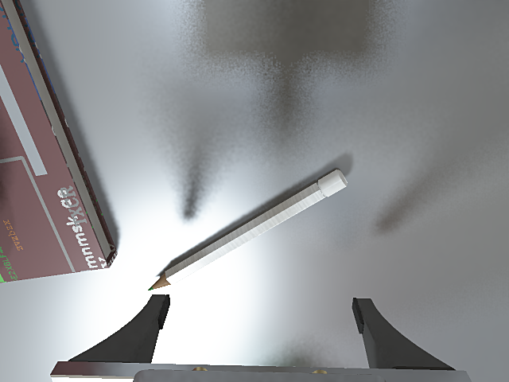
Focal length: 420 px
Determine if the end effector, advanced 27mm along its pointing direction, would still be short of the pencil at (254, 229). no
